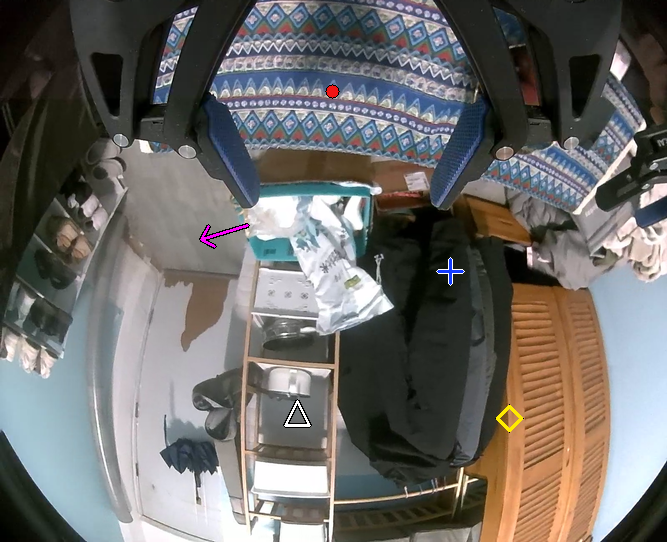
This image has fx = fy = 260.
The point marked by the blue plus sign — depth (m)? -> approximately 0.636 meters
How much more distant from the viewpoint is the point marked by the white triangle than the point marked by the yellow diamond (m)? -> approximately 0.370 meters
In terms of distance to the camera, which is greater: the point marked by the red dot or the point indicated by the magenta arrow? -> the point indicated by the magenta arrow
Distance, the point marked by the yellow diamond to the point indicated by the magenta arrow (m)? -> approximately 1.665 meters
